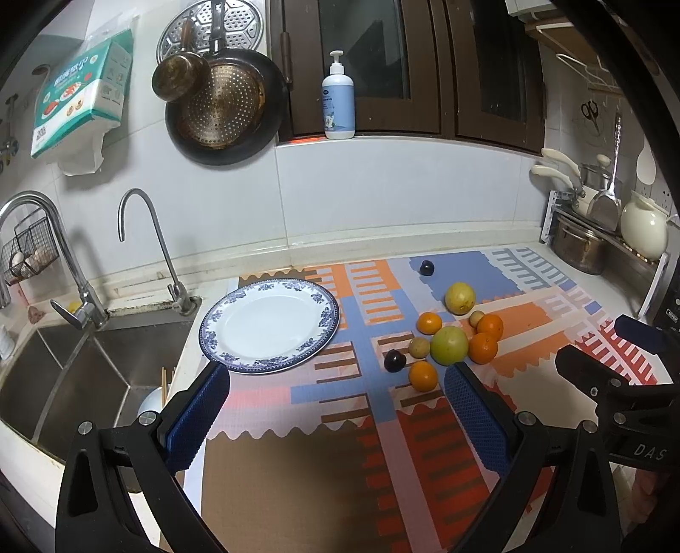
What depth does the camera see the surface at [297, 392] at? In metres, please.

Depth: 0.286 metres.

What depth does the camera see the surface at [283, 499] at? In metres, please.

I'd say 0.179 metres.

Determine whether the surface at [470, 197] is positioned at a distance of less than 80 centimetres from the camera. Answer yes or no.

yes

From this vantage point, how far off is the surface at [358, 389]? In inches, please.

It's 11.3 inches away.

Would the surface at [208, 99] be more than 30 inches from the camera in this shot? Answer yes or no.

no

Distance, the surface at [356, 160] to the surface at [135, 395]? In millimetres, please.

Just about 763 millimetres.

